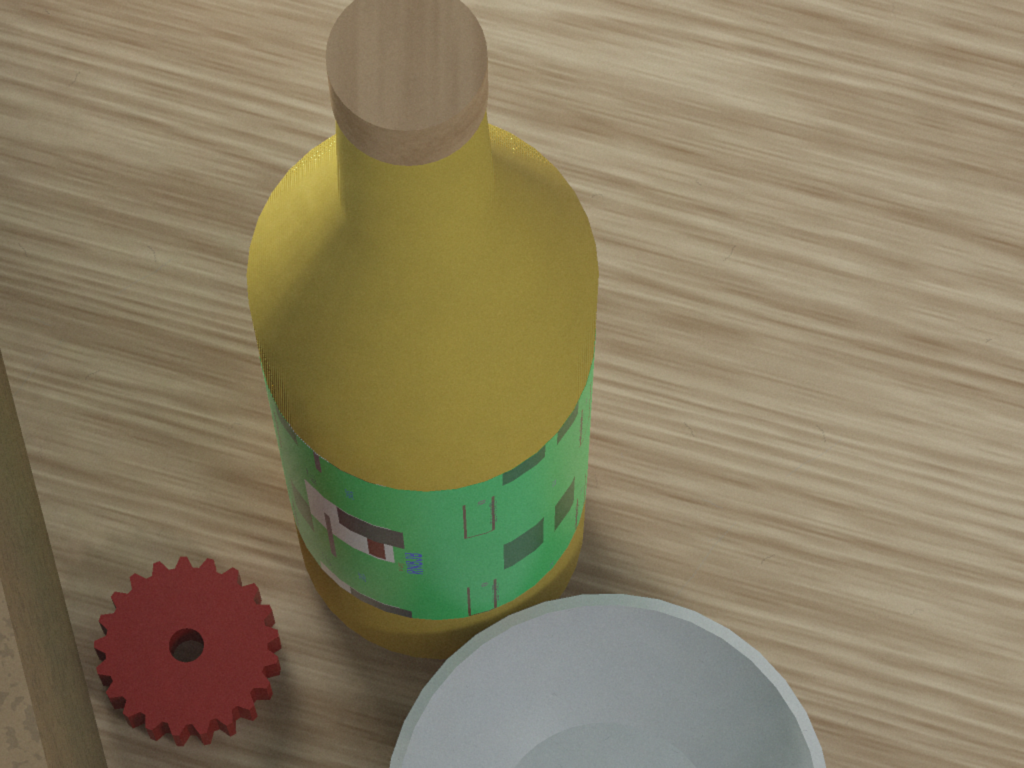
**Question:** How do the bottle near (426, 340) and the gear near (176, 621) compare, which is closer to the camera?
**Answer:** bottle

**Question:** I'm wondering whether the gear near (176, 621) is less wide than 12 cm.
**Answer:** yes

